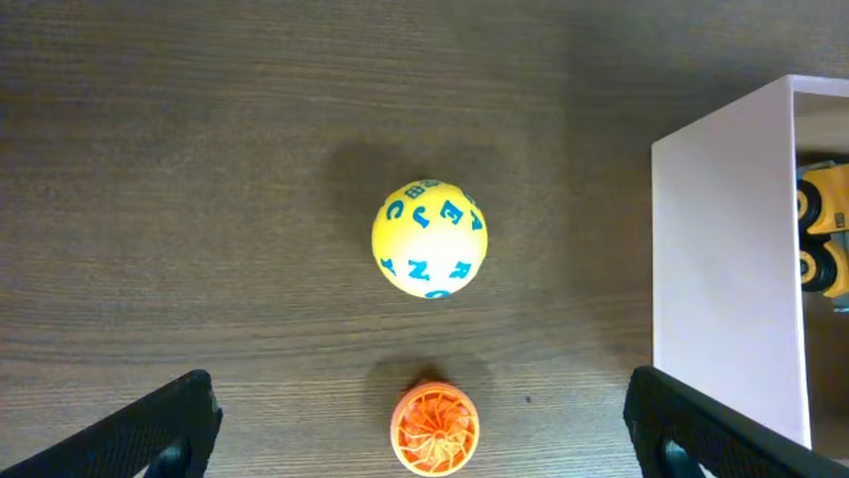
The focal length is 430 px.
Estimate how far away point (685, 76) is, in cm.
32.2
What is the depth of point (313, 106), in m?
0.287
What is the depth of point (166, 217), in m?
0.268
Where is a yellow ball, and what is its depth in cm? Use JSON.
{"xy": [429, 231], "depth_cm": 22.0}
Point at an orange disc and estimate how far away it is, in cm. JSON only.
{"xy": [434, 429], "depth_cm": 24.4}
